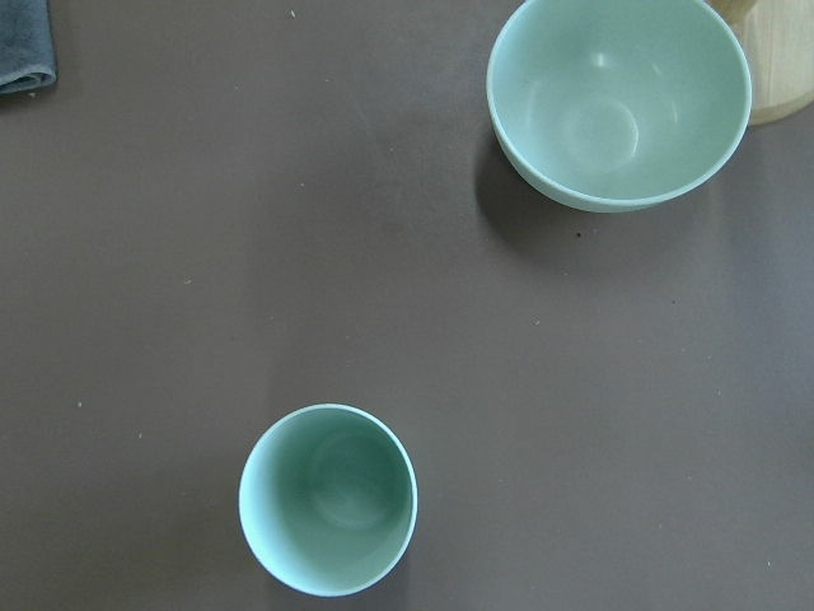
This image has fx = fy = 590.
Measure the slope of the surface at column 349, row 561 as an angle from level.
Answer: 85 deg.
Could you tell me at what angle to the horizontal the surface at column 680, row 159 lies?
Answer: 57 deg.
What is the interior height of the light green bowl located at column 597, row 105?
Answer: 4.9 centimeters.
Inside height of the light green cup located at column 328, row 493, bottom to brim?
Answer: 8.1 centimeters.
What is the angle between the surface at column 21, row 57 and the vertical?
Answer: 84 deg.
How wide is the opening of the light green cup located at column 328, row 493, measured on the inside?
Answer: 7.2 centimeters.
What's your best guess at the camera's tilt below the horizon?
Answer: 78 deg.
